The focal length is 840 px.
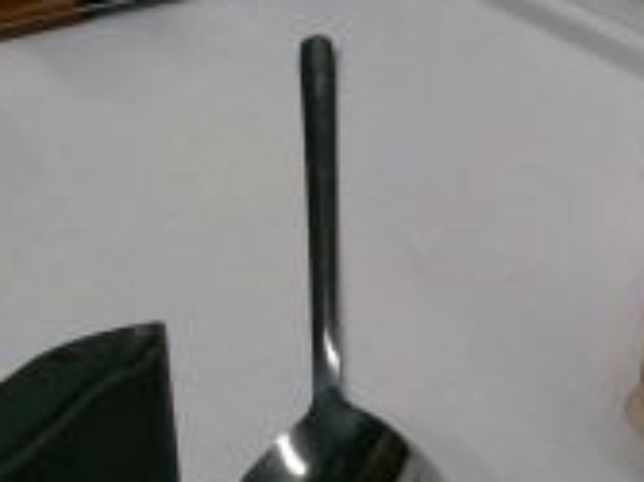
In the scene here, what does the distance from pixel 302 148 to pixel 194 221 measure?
35 millimetres

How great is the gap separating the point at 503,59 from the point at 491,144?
3.8 cm

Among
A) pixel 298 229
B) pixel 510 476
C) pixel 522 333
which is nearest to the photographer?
pixel 510 476

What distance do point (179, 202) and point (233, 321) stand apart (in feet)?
0.16

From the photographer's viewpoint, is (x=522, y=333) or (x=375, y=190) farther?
(x=375, y=190)

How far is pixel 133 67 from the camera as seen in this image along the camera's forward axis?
11.17 inches

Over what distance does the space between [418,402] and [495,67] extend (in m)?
0.11

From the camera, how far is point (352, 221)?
20.3 centimetres

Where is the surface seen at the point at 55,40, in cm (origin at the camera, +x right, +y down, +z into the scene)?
(-8.7, -6.7, 30.9)

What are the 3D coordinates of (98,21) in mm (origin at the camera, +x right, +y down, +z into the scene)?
(-74, -75, 313)

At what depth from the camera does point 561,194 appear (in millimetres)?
191

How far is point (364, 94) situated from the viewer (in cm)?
24.0

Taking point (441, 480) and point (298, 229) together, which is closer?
point (441, 480)

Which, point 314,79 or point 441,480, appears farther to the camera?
point 314,79

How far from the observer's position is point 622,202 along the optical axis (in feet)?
0.60

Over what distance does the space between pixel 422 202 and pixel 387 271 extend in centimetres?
2.3

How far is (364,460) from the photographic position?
140 mm

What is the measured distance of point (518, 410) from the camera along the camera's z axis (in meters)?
0.15

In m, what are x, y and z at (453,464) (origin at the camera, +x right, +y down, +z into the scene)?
(0.024, 0.041, 0.149)

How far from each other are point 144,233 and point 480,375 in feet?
0.32

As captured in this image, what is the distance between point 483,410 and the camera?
0.507 ft

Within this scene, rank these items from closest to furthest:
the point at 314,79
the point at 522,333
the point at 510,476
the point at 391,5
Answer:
the point at 510,476 < the point at 522,333 < the point at 314,79 < the point at 391,5

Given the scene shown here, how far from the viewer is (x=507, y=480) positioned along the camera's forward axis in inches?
5.64
